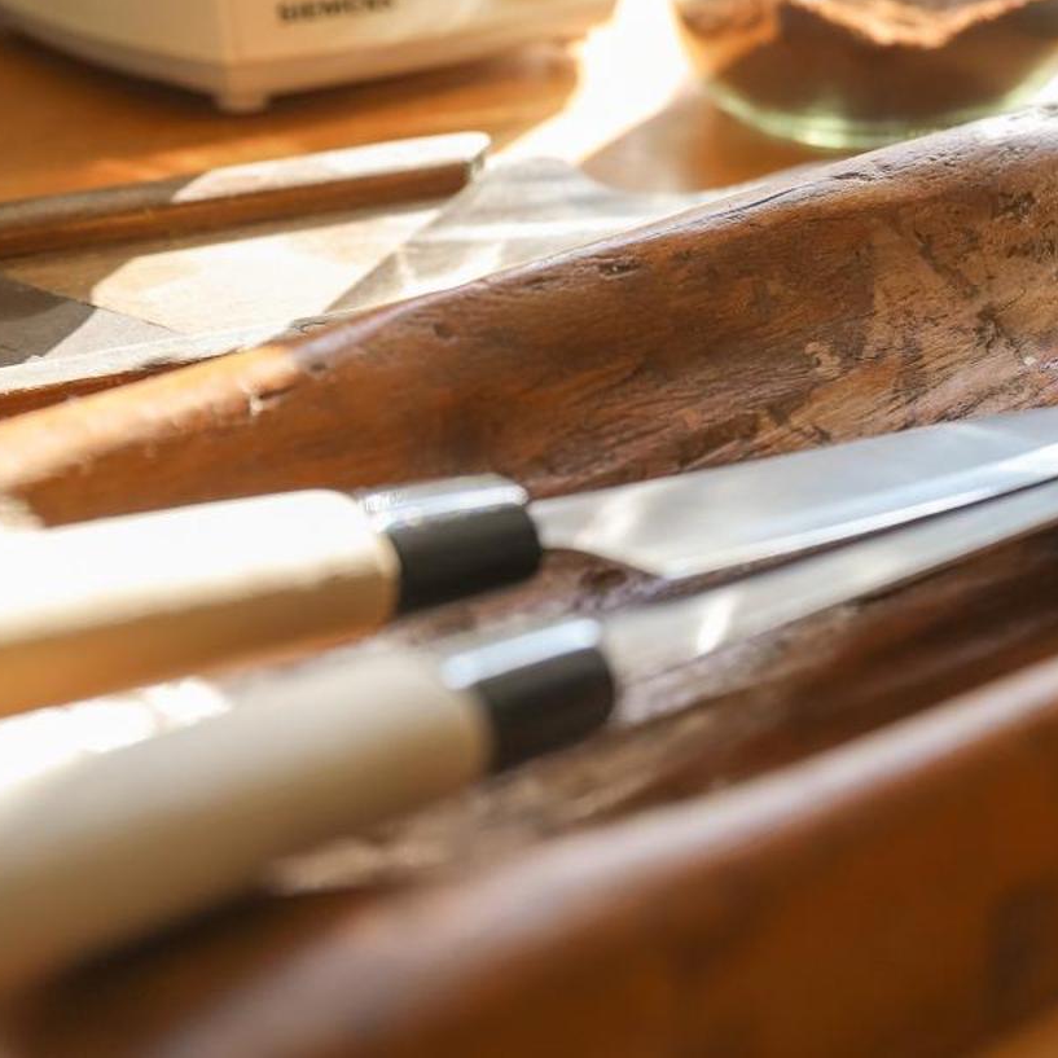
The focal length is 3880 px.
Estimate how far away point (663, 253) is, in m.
0.787
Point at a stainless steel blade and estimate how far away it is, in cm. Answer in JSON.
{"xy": [843, 488], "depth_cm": 72.6}
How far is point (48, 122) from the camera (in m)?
0.974
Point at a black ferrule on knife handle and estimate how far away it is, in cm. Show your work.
Position in the image: (455, 538)
Opposite edges: (382, 535), (538, 538)
Size in the image = √((538 − 382)² + (538 − 535)²) = 156 px
Real size ≈ 2.8 cm
Depth = focal length × real size / size in the image = 3880 × 2.8 / 156 = 69.6 cm
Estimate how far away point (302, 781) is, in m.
0.613
